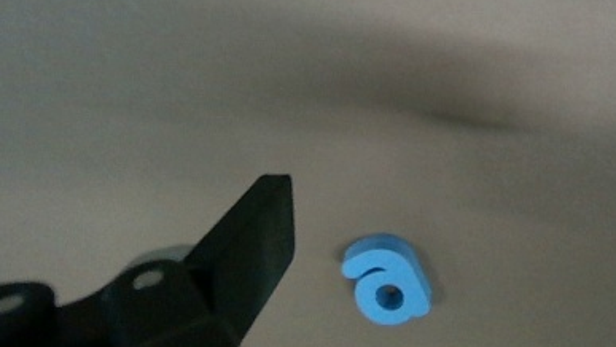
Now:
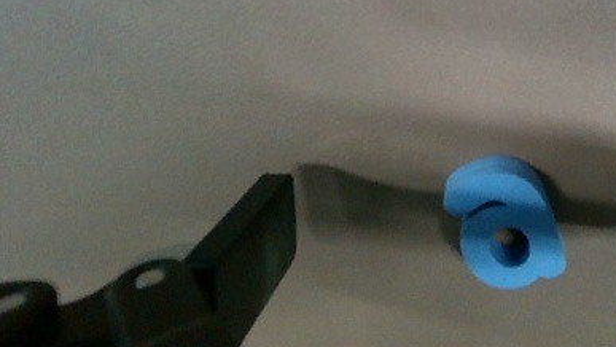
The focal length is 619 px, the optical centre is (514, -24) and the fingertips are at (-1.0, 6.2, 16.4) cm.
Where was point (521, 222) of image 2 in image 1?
[399, 281]
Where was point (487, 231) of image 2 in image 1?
[374, 288]
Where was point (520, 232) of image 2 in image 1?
[397, 288]
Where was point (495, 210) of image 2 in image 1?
[380, 274]
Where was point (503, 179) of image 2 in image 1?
[386, 253]
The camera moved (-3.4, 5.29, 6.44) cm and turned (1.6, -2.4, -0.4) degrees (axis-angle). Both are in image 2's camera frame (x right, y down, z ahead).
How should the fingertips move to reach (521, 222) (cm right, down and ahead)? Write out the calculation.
Same point in image 1: (399, 281)
Lens distortion: small
With the camera's turn undone = (399, 281) rotated by (-1.6, 2.4, 0.4) degrees = (422, 300)
Disparity in x = 422 - 521 = -99 px
Pixels from centre = 422 - 514 = -92 px
Depth = (focal length * move right - pixels from centre * move ahead) / disparity = (619 * (-3.4) - (-92) * 6.44) / (-99) = (-2104.6 - (-592.48)) / (-99) = -1512.12 / (-99) = 15.3 cm
Right of the camera = (x - centre x) * depth / focal length = (521 - 514) * 15.3 / 619 = 0.2 cm
Down from the camera = (y - centre y) * depth / focal length = (222 - (-24)) * 15.3 / 619 = 6.1 cm
From the fingertips = (right, down, depth) - fingertips = (0.2, 6.1, 15.3) - (-1.0, 6.2, 16.4) = (1.2, -0.1, -1.1) cm
Between the fingers? yes
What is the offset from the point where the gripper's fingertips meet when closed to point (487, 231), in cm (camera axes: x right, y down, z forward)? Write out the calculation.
Same point in image 1: (374, 288)
Lens distortion: small
With the camera's turn undone = (374, 288) rotated by (-1.6, 2.4, 0.4) degrees = (397, 306)
Disparity in x = 397 - 487 = -90 px
Pixels from centre = 397 - 514 = -117 px
Depth = (focal length * move right - pixels from centre * move ahead) / disparity = (619 * (-3.4) - (-117) * 6.44) / (-90) = (-2104.6 - (-753.48)) / (-90) = -1351.12 / (-90) = 15.0 cm
Right of the camera = (x - centre x) * depth / focal length = (487 - 514) * 15.0 / 619 = -0.7 cm
Down from the camera = (y - centre y) * depth / focal length = (231 - (-24)) * 15.0 / 619 = 6.2 cm
From the fingertips = (right, down, depth) - fingertips = (-0.7, 6.2, 15.0) - (-1.0, 6.2, 16.4) = (0.3, 0.0, -1.4) cm
Between the fingers? yes
